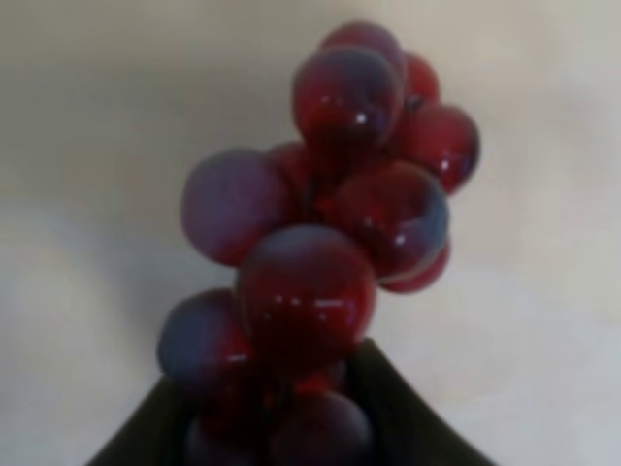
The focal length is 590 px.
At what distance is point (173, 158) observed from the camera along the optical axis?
17.0 centimetres

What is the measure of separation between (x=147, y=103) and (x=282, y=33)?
42mm

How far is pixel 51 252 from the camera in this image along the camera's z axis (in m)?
0.18

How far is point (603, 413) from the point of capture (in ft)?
0.63

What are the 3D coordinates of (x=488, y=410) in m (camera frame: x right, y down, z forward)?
(0.055, 0.053, 0.191)

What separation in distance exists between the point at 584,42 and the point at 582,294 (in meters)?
0.07

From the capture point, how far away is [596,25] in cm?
15.9

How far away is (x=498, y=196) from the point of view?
0.565 ft

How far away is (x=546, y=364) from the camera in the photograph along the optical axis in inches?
7.35

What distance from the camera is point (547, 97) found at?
164mm

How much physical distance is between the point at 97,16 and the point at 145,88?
0.02 meters

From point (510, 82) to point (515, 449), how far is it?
0.12m

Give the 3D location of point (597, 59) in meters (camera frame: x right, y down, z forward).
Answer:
(0.075, -0.050, 0.161)

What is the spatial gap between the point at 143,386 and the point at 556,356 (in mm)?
130

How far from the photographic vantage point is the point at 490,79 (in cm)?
16.3

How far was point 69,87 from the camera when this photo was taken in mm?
164

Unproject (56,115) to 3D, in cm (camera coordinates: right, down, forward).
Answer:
(-7.2, -3.6, 16.6)
